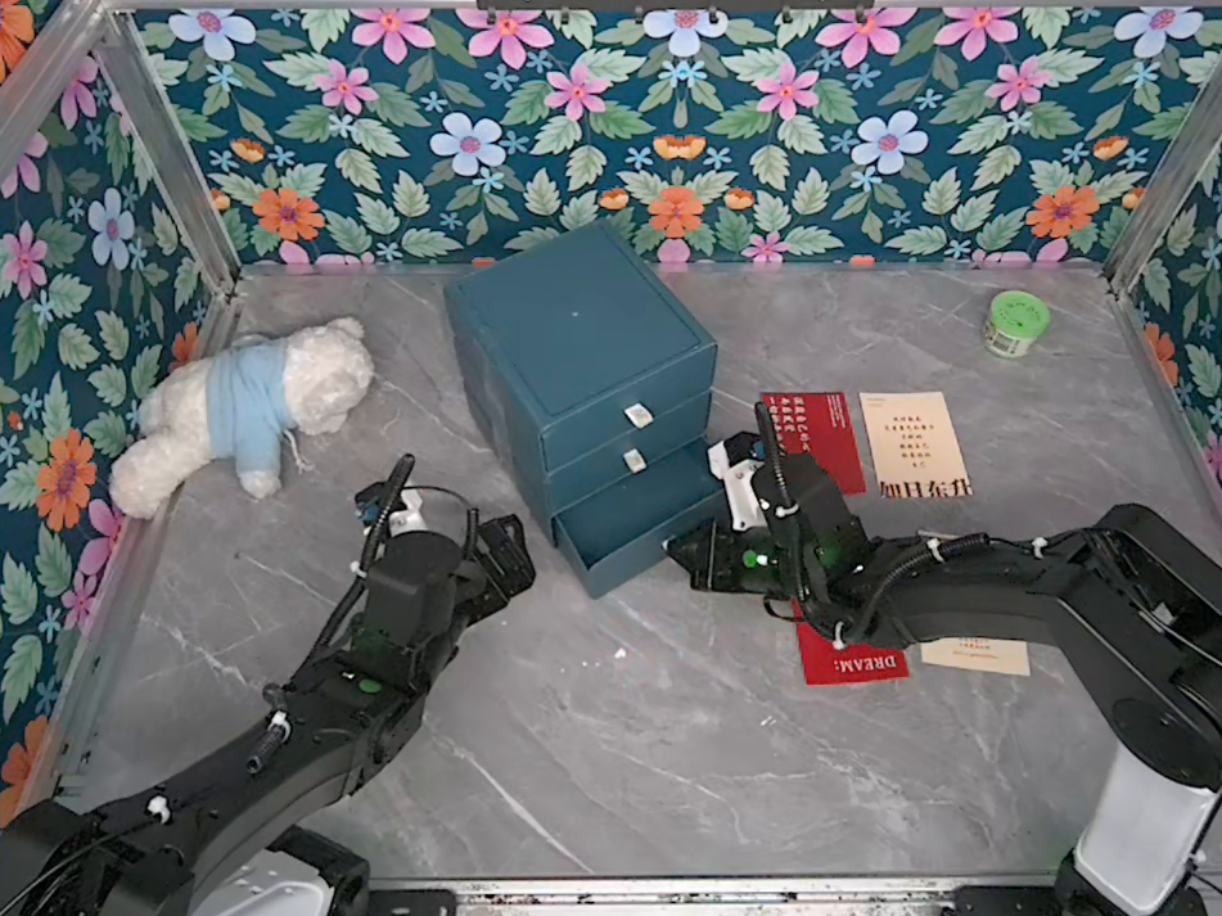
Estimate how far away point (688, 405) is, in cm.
90.9
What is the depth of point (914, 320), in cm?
117.4
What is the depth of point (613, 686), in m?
0.890
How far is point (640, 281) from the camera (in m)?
0.910
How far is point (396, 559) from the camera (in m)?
0.679
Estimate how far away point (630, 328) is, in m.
0.872
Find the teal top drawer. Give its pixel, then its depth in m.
(686, 415), 0.902 m
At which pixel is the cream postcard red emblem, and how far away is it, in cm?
(946, 649), 90.3 cm
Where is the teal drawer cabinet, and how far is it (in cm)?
(603, 378), 83.1 cm
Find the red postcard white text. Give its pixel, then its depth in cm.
(816, 424), 107.3 cm
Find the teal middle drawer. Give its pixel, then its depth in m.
(625, 473), 0.922 m
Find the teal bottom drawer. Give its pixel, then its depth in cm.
(618, 545), 89.9 cm
